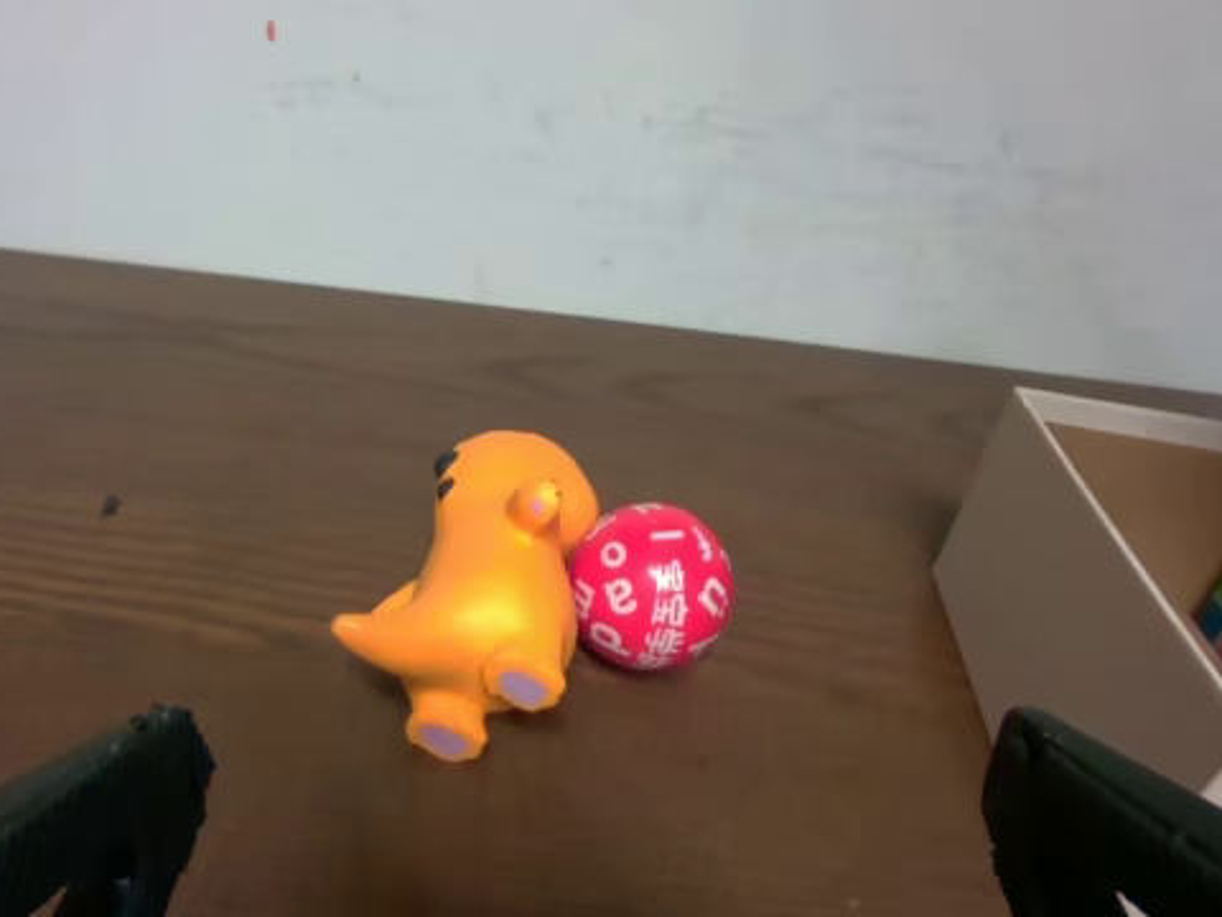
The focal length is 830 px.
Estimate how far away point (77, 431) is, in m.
0.418
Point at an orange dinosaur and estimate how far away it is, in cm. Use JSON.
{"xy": [469, 632], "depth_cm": 25.4}
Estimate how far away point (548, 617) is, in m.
0.268
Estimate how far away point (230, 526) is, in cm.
37.1
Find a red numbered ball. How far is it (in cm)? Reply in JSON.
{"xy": [653, 571], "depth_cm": 29.1}
